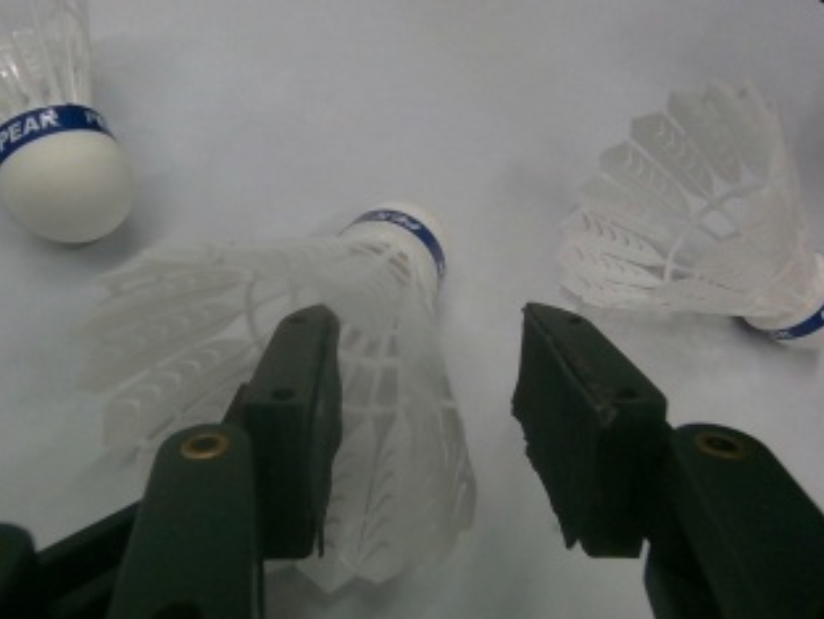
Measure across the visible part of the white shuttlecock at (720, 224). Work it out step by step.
True size ≈ 5.4 cm
Opposite edges: (702, 313), (749, 89)
Size in pixels = √((749 − 702)² + (313 − 89)²) = 229 px
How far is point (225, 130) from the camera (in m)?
0.159
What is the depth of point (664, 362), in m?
0.154
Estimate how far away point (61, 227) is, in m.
0.116
